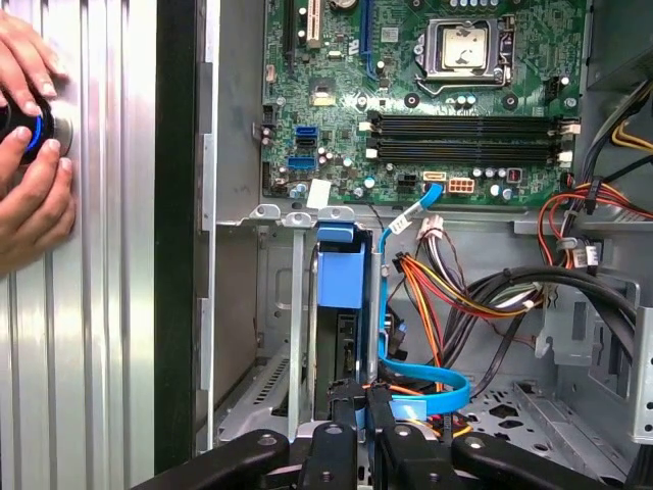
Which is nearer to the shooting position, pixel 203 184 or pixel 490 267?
pixel 203 184

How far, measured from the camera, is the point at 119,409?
0.391 metres

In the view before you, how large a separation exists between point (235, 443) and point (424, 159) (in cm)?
26.8

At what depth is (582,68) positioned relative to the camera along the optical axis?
0.317 meters

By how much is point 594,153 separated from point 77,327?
0.479 meters

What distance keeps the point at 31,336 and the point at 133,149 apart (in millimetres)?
214

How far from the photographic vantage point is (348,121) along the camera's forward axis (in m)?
0.333

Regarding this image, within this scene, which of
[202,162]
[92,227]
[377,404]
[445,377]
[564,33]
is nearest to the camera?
[377,404]

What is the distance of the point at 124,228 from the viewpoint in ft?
1.244

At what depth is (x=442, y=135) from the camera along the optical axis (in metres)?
0.318

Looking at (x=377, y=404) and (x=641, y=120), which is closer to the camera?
(x=377, y=404)

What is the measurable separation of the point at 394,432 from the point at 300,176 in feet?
0.835

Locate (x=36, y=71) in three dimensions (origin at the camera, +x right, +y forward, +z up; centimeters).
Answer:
(-25.3, 34.7, 15.5)

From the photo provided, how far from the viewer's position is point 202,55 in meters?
0.186

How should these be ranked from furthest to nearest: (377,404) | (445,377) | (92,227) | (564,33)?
(92,227) > (564,33) > (445,377) > (377,404)

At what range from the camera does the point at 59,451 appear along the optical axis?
0.400 meters

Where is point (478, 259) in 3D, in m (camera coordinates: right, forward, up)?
(0.127, 0.337, -0.008)

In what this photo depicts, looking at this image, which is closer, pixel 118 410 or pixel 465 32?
pixel 465 32

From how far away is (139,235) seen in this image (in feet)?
1.240

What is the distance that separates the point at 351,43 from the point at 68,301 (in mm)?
355

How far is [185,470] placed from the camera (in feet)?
0.311

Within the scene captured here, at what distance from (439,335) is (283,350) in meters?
0.146

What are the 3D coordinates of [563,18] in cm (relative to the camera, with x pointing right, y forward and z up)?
(18.4, 30.9, 17.9)
